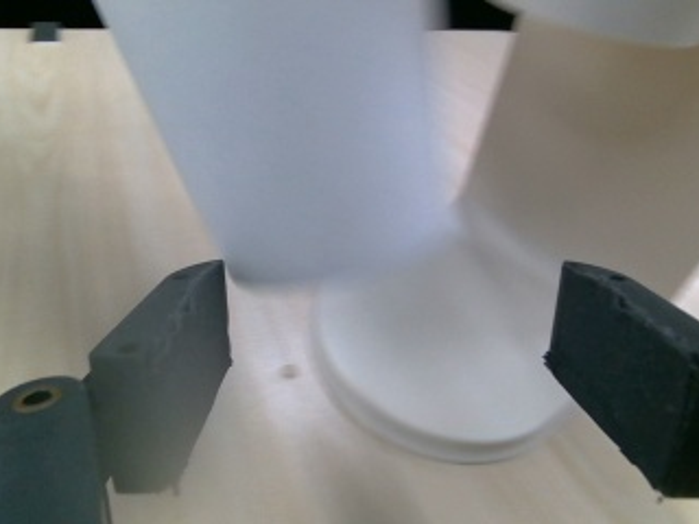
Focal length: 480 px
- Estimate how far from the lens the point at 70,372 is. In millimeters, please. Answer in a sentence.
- The point at 70,372 sits about 158 mm away.
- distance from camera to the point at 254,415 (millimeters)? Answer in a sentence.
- It's roughly 156 mm from the lens.
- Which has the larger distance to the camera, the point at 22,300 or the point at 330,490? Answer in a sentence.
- The point at 22,300 lies farther out.
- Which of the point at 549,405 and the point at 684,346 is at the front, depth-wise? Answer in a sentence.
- The point at 684,346 is closer to the camera.
